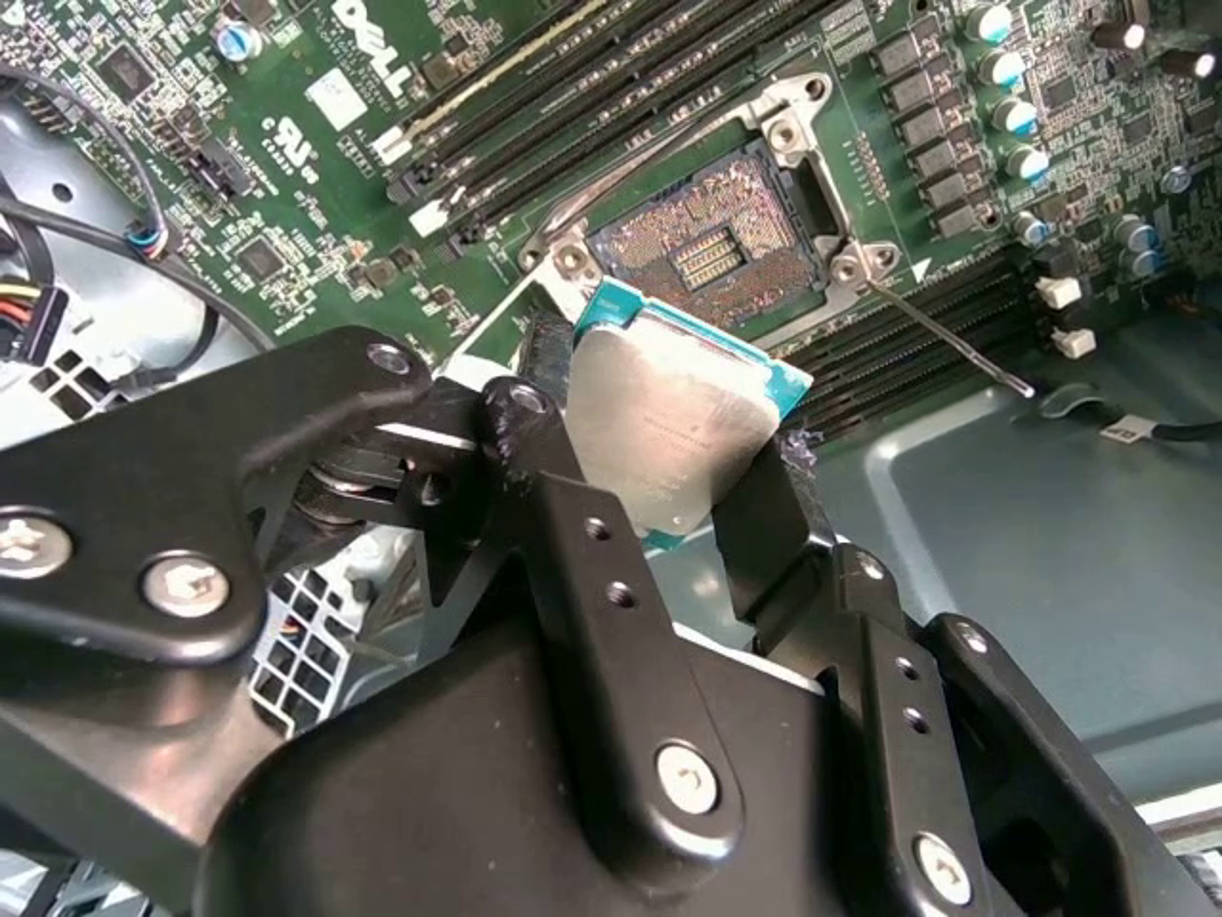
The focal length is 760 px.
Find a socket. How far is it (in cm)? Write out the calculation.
Position in the image: (711, 237)
Endpoints: (673, 187), (746, 319)
Apparent size = √((746 - 673)² + (319 - 187)²) = 151 px
Real size ≈ 4.8 cm
Distance from the camera = focal length · real size / apparent size = 760 · 4.8 / 151 = 24.2 cm
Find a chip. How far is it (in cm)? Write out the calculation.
Position in the image: (673, 409)
Endpoints: (571, 376), (746, 467)
Apparent size = √((746 - 571)² + (467 - 376)²) = 197 px
Real size ≈ 3.7 cm
Distance from the camera = focal length · real size / apparent size = 760 · 3.7 / 197 = 14.3 cm
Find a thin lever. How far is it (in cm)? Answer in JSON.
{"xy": [965, 350], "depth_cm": 24.9}
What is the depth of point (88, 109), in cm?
21.0
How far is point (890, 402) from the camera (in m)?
0.265
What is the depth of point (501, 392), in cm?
11.9
